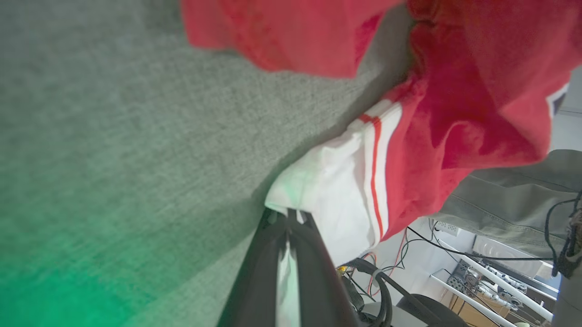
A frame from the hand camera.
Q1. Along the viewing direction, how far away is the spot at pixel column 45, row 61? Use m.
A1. 0.041

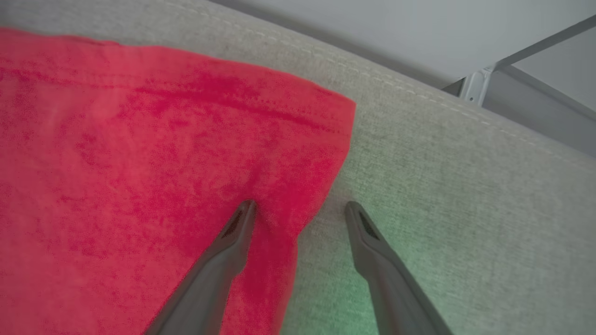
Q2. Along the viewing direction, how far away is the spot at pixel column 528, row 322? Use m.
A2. 0.121

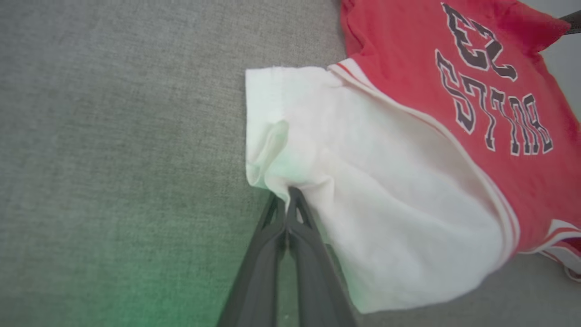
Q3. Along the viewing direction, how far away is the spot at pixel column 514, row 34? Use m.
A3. 0.248

